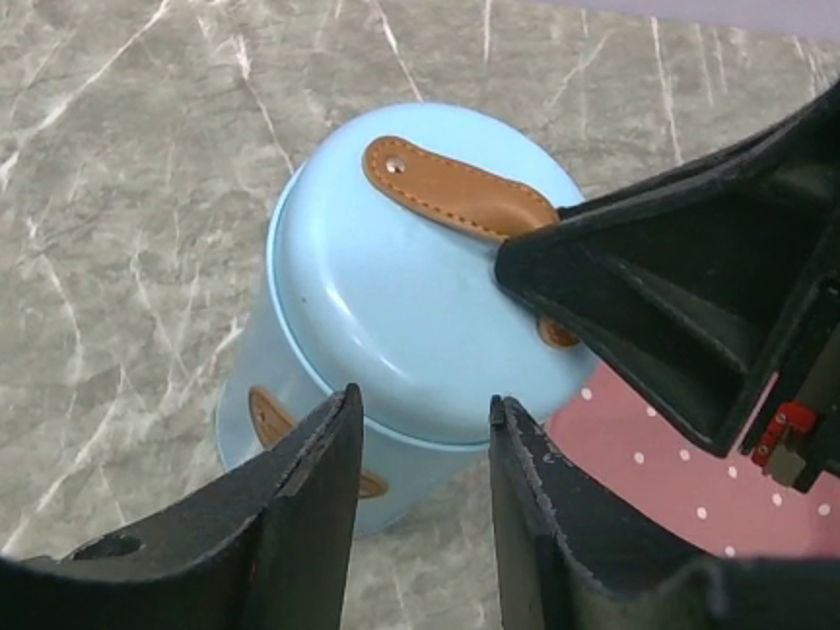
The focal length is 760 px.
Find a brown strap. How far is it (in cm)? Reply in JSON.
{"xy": [463, 197], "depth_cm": 21.5}
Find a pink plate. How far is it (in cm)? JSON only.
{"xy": [714, 500], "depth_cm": 41.1}
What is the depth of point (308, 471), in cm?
10.2
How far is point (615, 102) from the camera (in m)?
0.541
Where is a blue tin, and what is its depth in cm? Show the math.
Position in the image: (382, 300)
Endpoints: (266, 279), (589, 371)
Size in pixels = √((589 - 266)² + (371 - 279)²) = 336 px
Physical size ≈ 9.5 cm
Distance from the camera = focal length × physical size / size in pixels = 760 × 9.5 / 336 = 21.5 cm
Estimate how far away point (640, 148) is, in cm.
52.9
